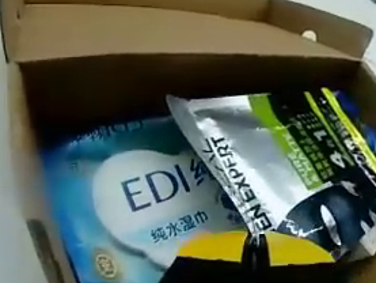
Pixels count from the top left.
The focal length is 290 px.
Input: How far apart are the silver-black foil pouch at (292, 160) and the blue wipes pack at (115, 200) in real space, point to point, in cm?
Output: ~9.9 centimeters
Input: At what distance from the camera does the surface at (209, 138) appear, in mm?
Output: It's about 148 millimeters away.
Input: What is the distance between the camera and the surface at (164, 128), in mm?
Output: Depth: 170 millimeters.
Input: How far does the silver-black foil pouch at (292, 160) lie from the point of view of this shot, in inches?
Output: Maybe 6.0 inches.
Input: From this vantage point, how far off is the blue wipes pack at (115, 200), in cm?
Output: About 14.5 centimeters from the camera.
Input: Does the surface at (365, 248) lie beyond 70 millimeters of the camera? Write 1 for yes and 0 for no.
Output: 1
